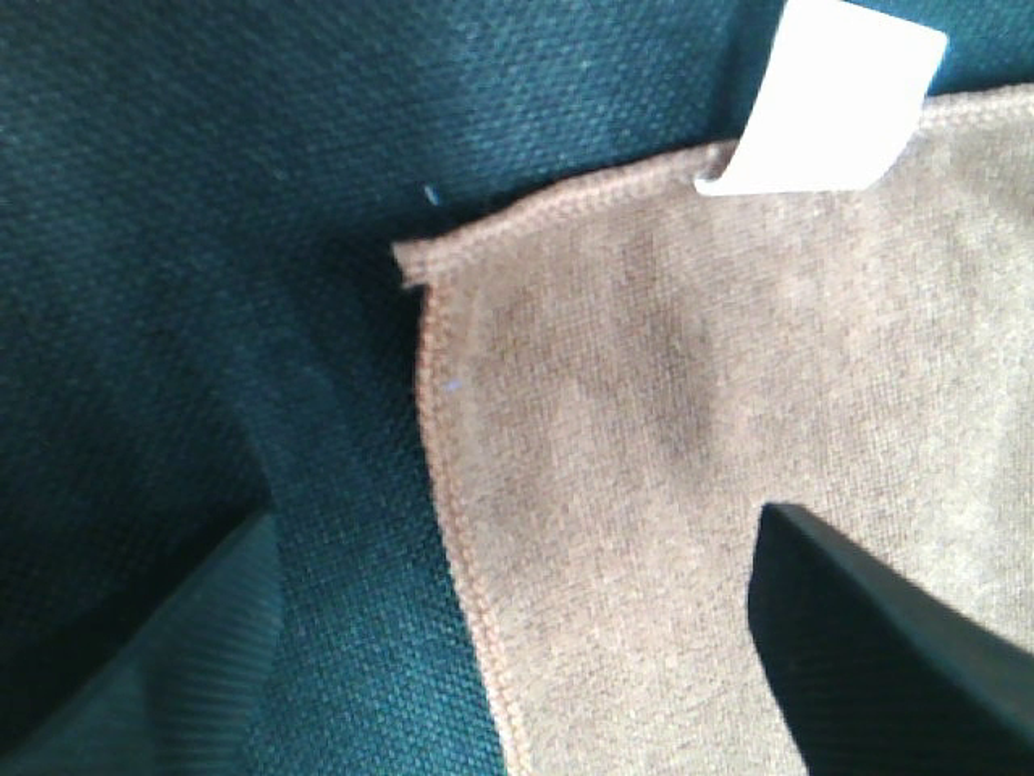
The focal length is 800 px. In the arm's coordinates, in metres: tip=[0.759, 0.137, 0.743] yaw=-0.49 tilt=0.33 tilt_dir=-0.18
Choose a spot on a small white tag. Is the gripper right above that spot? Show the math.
Small white tag: pixel (849, 73)
Spot straight below the gripper: (506, 552)
Gap right in the picture ≈ 0.054 m
Gap up in the picture ≈ 0.073 m
Picture right, in the arm's axes = (cos(yaw), sin(yaw)) = (cos(-0.49), sin(-0.49)) = (0.882, -0.471)
Picture up, in the arm's axes = (-sin(yaw), cos(yaw)) = (0.471, 0.882)
Move = gap right · picture right + gap up · picture up = 0.054 · (0.882, -0.471) + 0.073 · (0.471, 0.882) = (0.082, 0.039) m
Target = tip + move = (0.759, 0.137) + (0.082, 0.039) = (0.841, 0.176) m
Distance to move = √(0.082² + 0.039²) = 0.091 m
Lined up (within 0.02 m)? 0.091 ≥ 0.02, so no
